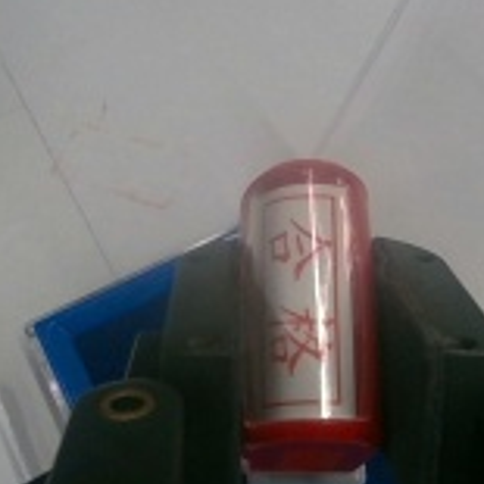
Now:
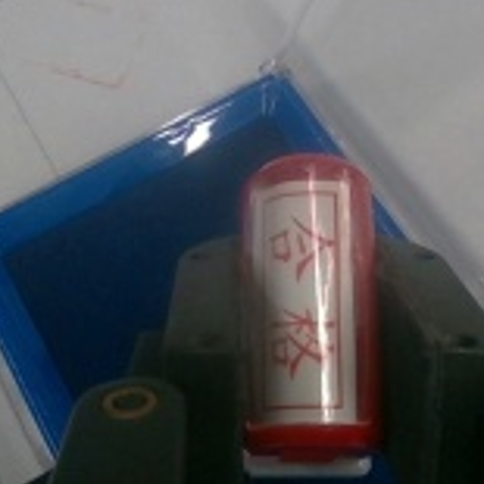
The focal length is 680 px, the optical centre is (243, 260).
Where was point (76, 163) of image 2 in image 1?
[130, 267]
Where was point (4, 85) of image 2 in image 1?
[75, 203]
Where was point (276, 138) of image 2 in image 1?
hidden
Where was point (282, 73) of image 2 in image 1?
hidden
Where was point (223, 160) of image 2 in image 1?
hidden
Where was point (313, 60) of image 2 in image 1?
hidden
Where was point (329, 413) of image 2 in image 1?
moved
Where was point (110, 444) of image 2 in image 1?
on the gripper
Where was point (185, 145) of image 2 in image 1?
hidden
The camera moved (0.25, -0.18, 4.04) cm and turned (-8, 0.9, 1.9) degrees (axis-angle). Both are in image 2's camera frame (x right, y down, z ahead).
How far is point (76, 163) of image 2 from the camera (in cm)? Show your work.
Same point in image 1: (130, 267)
Lens distortion: small
Without the rotation = (130, 267) rotated by (8, -0.9, -1.9) degrees = (117, 175)
Disparity in x = 117 - 76 = 41 px
Pixels from centre = 117 - 243 = -126 px
Depth = (focal length * move right - pixels from centre * move ahead) / disparity = (680 * 0.25 - (-126) * 4.04) / 41 = (170 - (-509.04)) / 41 = 679.04 / 41 = 16.6 cm
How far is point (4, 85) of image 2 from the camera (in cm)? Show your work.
Same point in image 1: (75, 203)
Lens distortion: small
Without the rotation = (75, 203) rotated by (8, -0.9, -1.9) degrees = (56, 111)
Disparity in x = 56 - 4 = 52 px
Pixels from centre = 56 - 243 = -187 px
Depth = (focal length * move right - pixels from centre * move ahead) / disparity = (680 * 0.25 - (-187) * 4.04) / 52 = (170 - (-755.48)) / 52 = 925.48 / 52 = 17.8 cm
